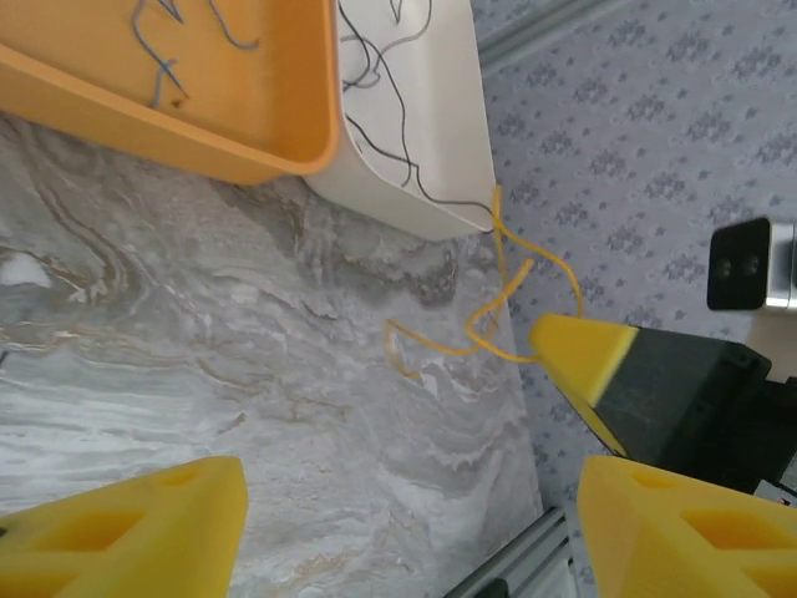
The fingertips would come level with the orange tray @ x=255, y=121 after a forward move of 33.8 cm.
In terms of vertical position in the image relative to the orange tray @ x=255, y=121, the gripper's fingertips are further down.
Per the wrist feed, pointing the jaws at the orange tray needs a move up.
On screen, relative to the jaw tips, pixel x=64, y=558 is lower.
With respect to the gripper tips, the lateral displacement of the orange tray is 12.3 cm to the left.
